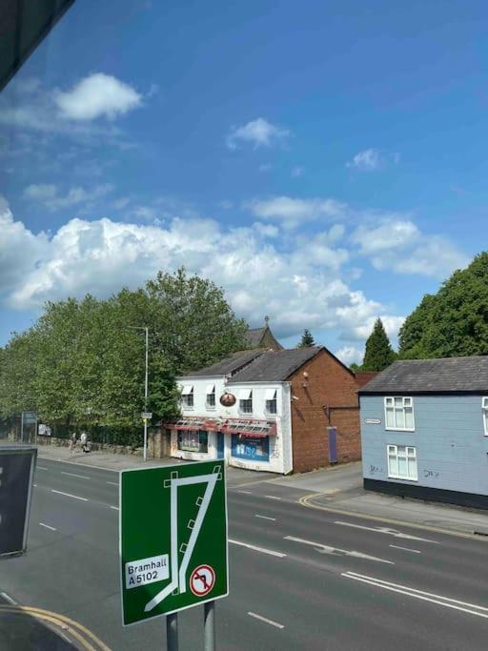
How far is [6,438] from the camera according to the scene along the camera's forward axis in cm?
532

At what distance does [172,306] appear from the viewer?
44188mm

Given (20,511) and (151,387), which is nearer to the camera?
(20,511)

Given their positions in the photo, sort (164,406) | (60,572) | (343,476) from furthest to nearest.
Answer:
(164,406)
(343,476)
(60,572)

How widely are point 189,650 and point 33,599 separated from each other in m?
4.07

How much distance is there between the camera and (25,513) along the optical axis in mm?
3271

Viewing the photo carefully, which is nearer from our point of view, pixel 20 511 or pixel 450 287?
pixel 20 511

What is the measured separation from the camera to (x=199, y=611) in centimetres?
1018

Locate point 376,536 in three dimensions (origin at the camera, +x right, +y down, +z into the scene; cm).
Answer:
(421, 672, 1691)

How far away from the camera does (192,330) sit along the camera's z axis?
4466cm

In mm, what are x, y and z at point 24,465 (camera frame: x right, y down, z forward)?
(-1337, 853, 3225)

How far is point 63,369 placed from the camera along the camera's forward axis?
45.9 metres

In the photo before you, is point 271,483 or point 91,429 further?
point 91,429

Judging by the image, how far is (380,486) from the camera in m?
24.7

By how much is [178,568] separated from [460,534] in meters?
17.5

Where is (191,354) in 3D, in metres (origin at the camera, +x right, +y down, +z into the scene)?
(-4.40, 2.38, 44.03)

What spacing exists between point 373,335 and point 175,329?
3058 cm

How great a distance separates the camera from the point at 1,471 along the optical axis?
314 centimetres

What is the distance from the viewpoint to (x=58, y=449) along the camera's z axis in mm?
50469

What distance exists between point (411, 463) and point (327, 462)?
10.6 metres

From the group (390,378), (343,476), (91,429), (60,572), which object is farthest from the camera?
(91,429)

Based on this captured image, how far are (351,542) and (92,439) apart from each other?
3740cm

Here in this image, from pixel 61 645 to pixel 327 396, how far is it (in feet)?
90.7
